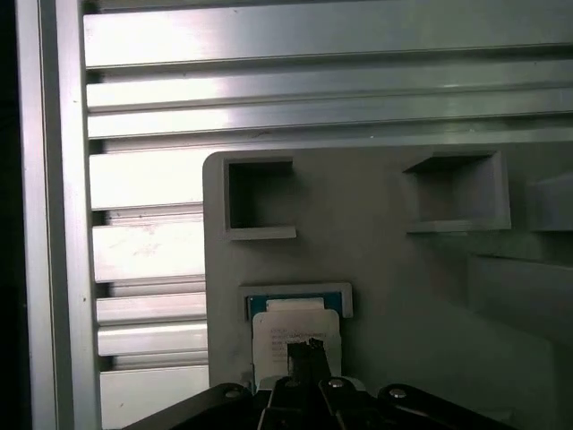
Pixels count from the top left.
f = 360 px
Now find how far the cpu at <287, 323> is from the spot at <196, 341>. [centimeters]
Around 5.6 centimeters.
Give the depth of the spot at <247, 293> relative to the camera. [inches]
It's roughly 7.0 inches from the lens.
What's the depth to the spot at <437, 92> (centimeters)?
Roughly 20.2 centimeters from the viewpoint.
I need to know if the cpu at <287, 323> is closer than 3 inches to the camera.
no
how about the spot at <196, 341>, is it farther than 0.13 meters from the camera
yes
